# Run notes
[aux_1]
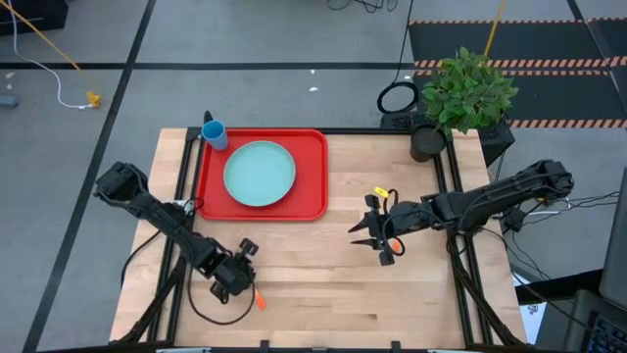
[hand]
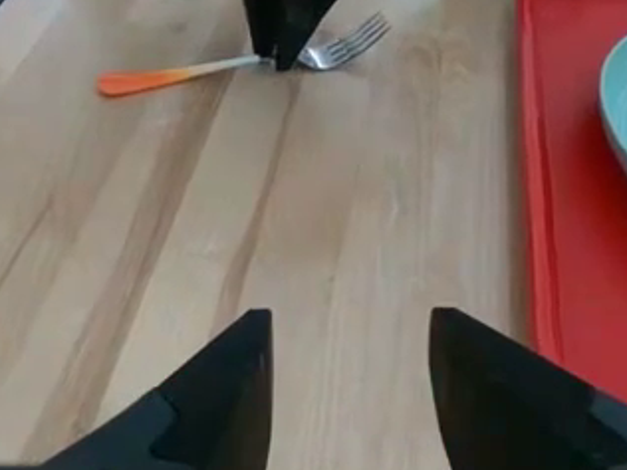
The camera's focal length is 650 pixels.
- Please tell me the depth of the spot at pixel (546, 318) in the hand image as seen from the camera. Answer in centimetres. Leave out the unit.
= 30.7
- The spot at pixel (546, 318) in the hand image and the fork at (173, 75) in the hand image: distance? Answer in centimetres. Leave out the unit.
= 27.3
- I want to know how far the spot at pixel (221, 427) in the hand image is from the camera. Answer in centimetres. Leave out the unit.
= 6.5
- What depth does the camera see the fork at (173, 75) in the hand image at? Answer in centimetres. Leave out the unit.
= 41.9
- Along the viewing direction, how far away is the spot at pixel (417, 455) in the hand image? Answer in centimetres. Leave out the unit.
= 28.2
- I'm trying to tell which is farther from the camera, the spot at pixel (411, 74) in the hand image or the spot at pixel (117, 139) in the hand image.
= spot at pixel (411, 74) in the hand image
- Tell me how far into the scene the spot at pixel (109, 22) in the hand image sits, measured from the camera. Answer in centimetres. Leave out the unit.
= 44.9
